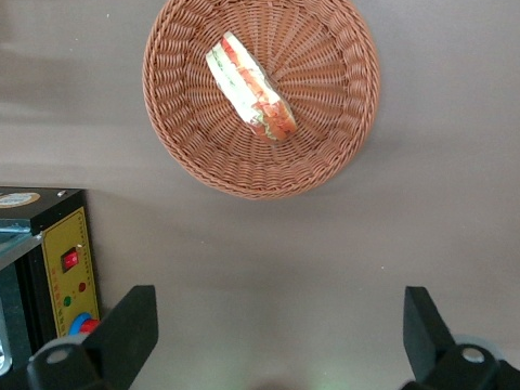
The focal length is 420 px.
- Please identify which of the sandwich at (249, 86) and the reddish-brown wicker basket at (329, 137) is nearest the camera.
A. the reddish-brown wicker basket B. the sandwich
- B
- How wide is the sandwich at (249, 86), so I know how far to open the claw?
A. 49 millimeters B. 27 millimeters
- A
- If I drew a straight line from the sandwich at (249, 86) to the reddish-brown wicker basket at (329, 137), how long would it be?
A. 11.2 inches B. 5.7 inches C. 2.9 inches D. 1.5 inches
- B
